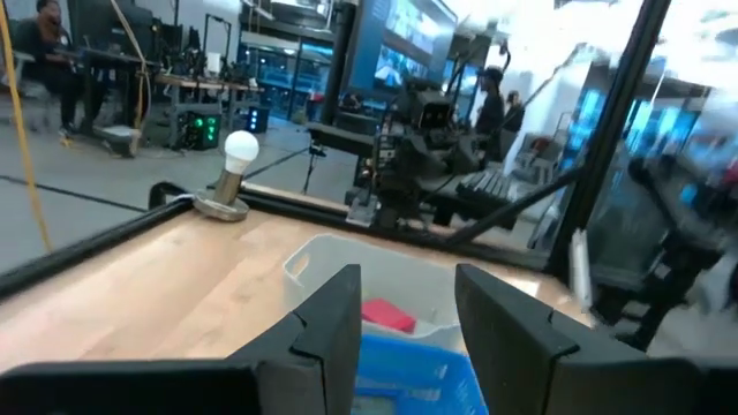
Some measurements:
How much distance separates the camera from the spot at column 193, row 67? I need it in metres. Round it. roughly 4.4 m
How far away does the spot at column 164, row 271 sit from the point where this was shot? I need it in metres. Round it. roughly 0.5 m
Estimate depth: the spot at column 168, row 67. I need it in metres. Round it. roughly 4.1 m
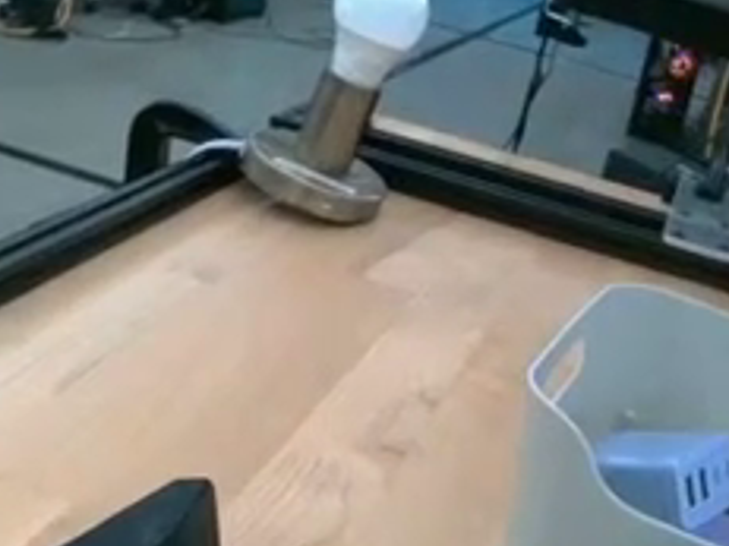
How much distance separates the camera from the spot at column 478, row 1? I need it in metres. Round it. roughly 5.2 m
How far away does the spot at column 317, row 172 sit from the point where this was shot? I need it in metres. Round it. roughly 0.7 m
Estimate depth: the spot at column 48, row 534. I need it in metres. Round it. roughly 0.3 m
